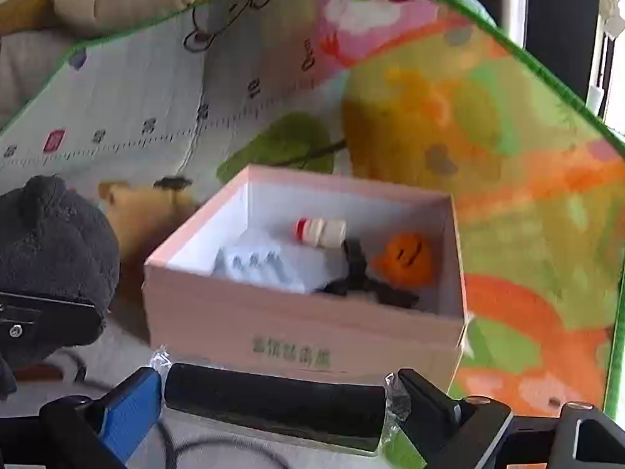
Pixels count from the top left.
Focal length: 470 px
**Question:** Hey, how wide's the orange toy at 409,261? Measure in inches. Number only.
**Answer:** 2.0

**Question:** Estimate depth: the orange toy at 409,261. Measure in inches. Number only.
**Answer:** 15.1

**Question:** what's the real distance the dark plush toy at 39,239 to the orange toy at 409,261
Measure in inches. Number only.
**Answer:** 11.9

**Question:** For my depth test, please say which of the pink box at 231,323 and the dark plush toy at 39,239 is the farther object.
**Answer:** pink box

